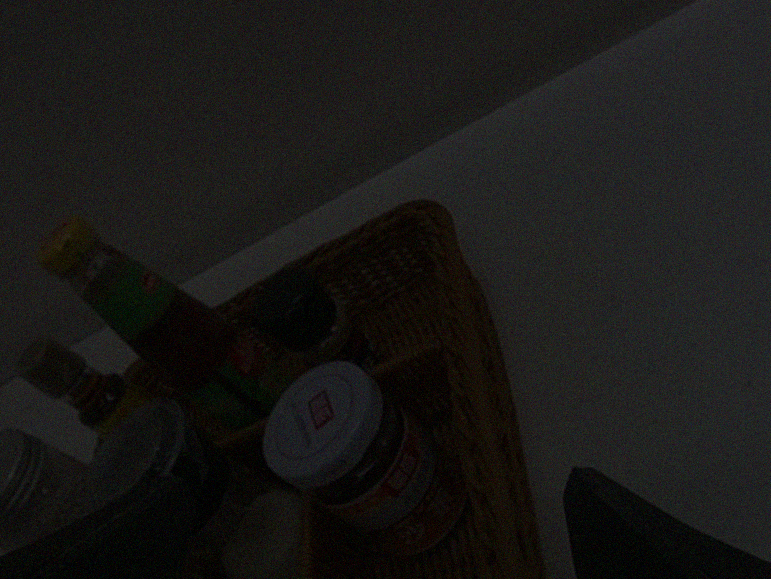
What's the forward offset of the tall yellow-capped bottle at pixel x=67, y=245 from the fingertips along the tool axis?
Around 20.1 centimetres forward.
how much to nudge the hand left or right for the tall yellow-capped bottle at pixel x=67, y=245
15.9 centimetres left, more or less.
